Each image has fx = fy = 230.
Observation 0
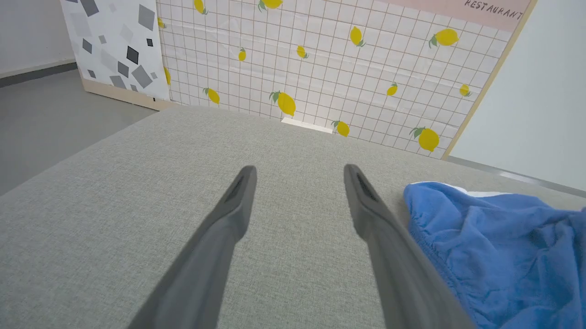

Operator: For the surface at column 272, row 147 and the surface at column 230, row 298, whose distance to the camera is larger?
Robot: surface at column 272, row 147
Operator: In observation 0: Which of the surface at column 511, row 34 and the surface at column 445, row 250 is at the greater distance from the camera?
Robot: surface at column 511, row 34
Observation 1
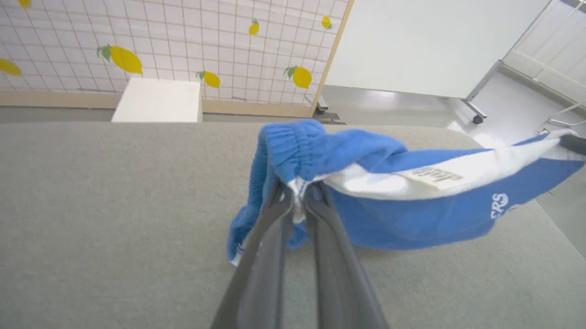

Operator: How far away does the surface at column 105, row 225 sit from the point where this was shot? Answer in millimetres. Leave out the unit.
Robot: 230
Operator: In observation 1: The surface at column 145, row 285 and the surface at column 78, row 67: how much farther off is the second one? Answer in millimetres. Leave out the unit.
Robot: 465
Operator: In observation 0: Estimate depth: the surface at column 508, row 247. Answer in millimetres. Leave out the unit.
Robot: 212
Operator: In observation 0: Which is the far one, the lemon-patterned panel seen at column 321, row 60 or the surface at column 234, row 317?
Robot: lemon-patterned panel seen at column 321, row 60
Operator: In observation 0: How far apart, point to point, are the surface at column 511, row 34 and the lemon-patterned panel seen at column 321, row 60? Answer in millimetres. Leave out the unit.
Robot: 594
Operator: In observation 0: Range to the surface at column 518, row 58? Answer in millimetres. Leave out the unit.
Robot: 807
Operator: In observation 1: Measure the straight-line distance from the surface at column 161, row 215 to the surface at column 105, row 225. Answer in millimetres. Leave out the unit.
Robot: 54
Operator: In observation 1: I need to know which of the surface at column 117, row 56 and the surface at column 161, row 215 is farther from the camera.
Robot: surface at column 117, row 56
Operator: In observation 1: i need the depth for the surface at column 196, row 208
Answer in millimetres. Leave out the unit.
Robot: 265
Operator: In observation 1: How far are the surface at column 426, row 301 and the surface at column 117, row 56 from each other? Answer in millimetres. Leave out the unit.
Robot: 940
